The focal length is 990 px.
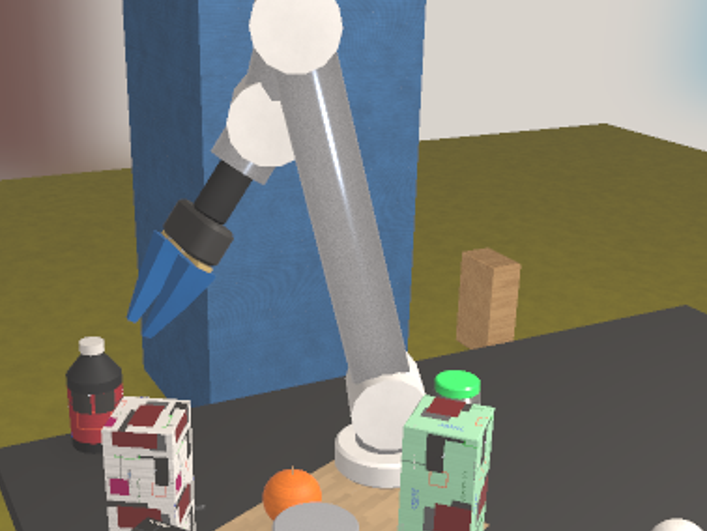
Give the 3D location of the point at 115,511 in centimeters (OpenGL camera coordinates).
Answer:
(-23.5, -24.2, -96.7)

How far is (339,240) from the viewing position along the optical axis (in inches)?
43.90

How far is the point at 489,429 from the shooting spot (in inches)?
38.03

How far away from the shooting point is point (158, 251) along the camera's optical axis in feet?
3.82

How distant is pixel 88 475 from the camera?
121.0cm

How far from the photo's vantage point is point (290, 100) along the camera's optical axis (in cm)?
106.8

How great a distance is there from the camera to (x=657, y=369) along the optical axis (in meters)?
1.55

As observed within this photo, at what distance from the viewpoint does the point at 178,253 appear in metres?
1.18

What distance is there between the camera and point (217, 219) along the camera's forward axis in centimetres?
114.1

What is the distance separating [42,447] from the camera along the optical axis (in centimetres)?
127.0
